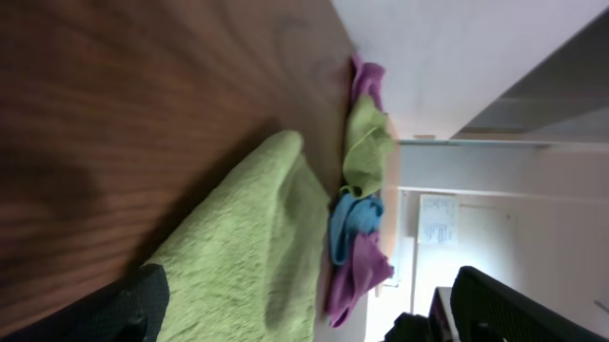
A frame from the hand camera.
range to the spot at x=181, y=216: 15.4 cm
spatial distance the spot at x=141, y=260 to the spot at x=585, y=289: 432.1 cm
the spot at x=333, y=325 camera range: 45.8 cm
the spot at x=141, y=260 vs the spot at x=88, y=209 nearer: The spot at x=88, y=209
